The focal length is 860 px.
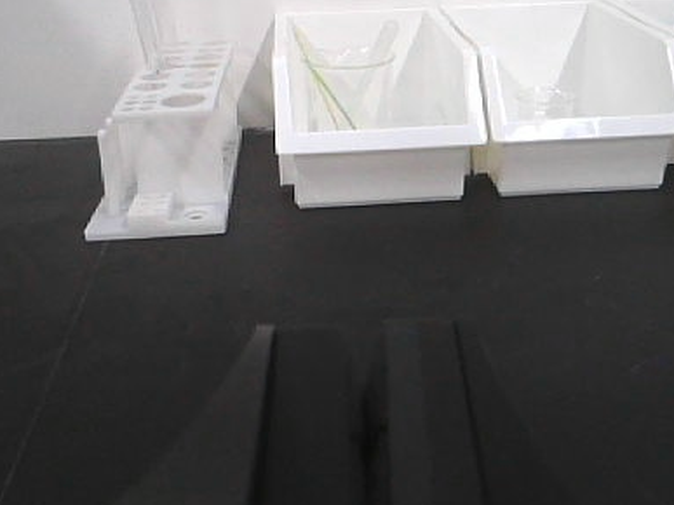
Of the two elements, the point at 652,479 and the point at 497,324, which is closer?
the point at 652,479

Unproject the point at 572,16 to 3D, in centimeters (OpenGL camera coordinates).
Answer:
(22.4, 22.5, -79.9)

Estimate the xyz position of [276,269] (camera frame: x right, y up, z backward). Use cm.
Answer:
(-4.0, -1.1, -56.9)

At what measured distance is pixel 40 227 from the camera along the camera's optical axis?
64.4 centimetres

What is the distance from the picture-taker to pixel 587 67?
79.1 cm

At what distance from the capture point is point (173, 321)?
517 mm

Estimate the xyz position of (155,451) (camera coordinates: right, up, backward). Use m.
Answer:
(-0.084, -0.092, -0.412)

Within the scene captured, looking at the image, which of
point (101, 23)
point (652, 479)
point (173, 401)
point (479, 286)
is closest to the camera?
point (652, 479)

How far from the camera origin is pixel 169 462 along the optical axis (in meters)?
0.088

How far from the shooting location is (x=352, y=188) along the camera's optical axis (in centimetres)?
64.8

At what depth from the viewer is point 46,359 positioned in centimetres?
48.5

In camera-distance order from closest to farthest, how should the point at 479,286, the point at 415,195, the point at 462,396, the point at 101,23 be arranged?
the point at 462,396 < the point at 479,286 < the point at 415,195 < the point at 101,23

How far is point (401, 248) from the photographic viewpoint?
58.8cm

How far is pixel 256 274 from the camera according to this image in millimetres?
566

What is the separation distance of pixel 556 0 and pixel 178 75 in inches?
14.90

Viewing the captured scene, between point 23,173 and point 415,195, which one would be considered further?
point 23,173

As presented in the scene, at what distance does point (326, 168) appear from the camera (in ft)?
2.087

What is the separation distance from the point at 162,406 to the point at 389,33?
15.65 inches

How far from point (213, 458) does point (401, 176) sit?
1.852ft

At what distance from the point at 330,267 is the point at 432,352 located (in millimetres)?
464

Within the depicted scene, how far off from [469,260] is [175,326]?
0.641ft

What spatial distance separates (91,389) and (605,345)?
0.902 feet

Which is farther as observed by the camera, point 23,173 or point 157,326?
point 23,173
